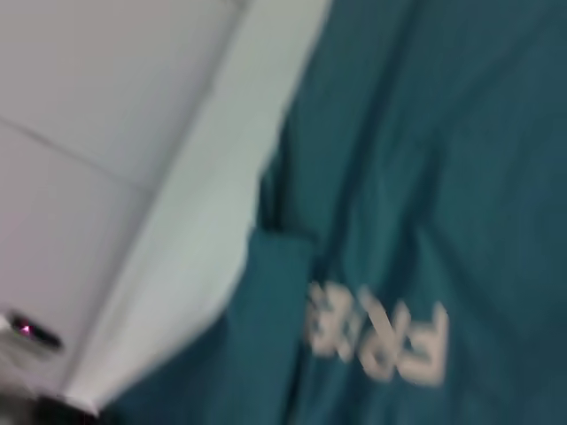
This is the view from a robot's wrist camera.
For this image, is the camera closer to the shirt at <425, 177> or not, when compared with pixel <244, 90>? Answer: Yes
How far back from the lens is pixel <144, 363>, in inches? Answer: 26.1 in
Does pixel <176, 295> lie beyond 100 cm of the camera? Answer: No
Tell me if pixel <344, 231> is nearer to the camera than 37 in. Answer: Yes
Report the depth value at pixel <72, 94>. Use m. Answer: 0.887 m
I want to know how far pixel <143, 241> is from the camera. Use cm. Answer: 87.1 cm
